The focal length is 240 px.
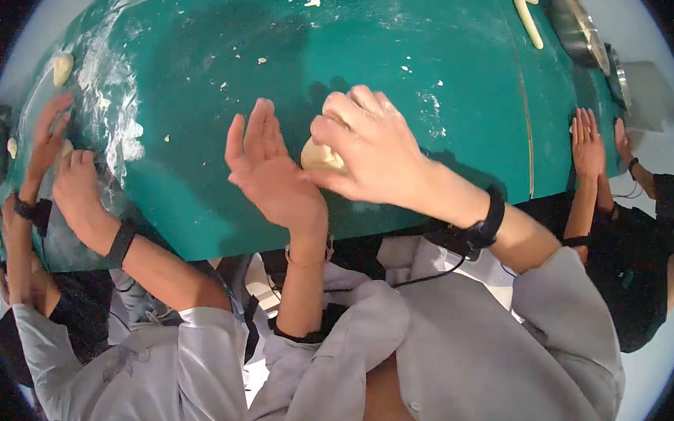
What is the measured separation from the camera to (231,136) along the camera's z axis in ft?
0.653

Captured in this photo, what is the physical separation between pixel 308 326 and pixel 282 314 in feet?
0.122

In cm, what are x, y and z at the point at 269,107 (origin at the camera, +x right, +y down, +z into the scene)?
(-7.1, -10.8, 22.9)

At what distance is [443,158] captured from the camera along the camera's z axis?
0.313 meters

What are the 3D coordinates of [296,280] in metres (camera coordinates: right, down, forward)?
(-0.046, 0.081, 0.265)

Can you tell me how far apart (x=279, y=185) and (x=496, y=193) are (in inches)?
13.26

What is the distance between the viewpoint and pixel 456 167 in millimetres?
317

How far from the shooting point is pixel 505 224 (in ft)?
0.695

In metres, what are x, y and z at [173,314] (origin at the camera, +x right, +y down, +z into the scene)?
(-0.251, 0.158, 0.278)

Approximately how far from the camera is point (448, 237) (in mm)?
271

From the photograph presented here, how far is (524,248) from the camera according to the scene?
0.711ft

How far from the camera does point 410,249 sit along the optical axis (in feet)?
1.497

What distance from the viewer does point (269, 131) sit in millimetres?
242

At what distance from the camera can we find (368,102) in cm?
21.0
